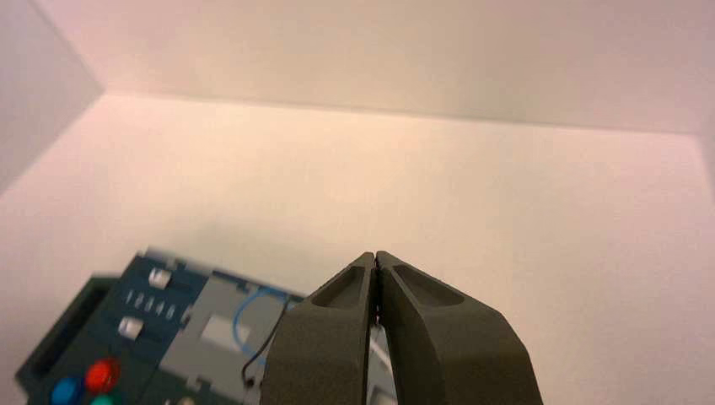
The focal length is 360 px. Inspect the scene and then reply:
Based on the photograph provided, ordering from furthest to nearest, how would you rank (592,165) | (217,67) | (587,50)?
1. (217,67)
2. (592,165)
3. (587,50)

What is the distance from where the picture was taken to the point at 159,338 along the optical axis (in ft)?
1.201

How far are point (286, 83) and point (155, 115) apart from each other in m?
0.302

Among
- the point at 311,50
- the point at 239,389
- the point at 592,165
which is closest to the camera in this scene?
the point at 239,389

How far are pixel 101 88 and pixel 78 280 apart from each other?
48.9cm

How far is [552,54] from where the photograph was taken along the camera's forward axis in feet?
1.564

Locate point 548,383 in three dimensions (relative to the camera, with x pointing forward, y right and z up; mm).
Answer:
(370, 205, -187)

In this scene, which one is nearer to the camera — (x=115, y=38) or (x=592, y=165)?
(x=592, y=165)

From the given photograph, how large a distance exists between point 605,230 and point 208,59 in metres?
0.685

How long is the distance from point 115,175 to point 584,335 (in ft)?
2.477

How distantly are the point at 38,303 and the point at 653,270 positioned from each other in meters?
0.816

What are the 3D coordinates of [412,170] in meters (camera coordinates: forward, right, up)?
(0.556, 0.094, 0.052)

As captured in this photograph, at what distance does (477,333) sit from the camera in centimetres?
7.4

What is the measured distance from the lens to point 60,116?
72.6 cm

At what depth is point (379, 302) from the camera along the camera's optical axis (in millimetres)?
129

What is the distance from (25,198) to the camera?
642 mm

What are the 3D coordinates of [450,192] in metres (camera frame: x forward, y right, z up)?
(0.524, 0.144, 0.017)

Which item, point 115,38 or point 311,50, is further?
point 115,38

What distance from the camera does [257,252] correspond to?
0.510 metres

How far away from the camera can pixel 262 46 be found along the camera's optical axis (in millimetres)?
595

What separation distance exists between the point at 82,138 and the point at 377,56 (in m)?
0.620

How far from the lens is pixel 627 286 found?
414 millimetres

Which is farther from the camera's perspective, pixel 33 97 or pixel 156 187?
pixel 33 97
